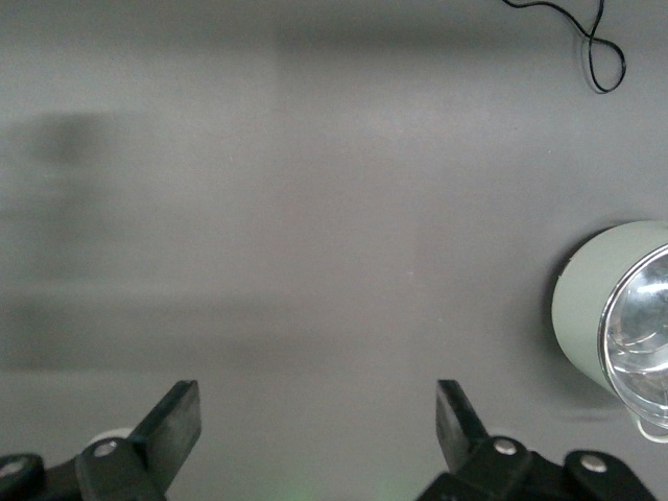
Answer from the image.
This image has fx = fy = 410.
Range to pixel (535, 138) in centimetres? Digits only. 56.8
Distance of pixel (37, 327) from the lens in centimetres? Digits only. 62.4
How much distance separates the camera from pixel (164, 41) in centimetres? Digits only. 55.2
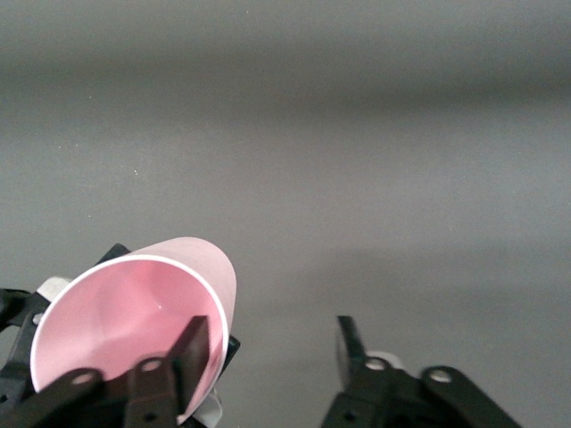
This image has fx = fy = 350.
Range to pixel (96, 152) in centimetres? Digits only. 43.3
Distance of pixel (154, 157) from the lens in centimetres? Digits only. 43.0
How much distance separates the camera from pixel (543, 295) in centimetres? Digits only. 41.9
